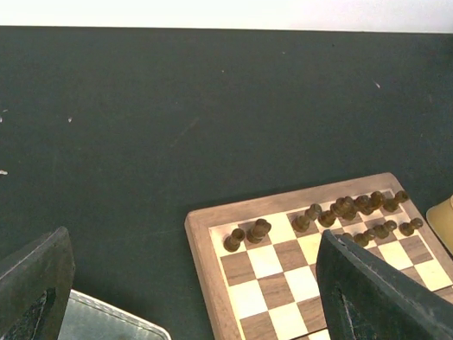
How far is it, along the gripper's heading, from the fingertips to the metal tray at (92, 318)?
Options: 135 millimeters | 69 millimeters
135 millimeters
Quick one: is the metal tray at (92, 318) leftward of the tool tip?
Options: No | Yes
Yes
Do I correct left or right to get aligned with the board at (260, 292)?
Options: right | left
right
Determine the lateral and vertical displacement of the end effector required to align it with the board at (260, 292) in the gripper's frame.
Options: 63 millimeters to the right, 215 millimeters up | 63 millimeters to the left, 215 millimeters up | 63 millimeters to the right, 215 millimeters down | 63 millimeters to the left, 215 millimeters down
63 millimeters to the right, 215 millimeters down
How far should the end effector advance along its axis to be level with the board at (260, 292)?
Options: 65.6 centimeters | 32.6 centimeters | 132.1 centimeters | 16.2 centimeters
16.2 centimeters
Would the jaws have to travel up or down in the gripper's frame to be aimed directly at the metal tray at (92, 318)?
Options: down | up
down
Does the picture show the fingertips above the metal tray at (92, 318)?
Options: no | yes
yes
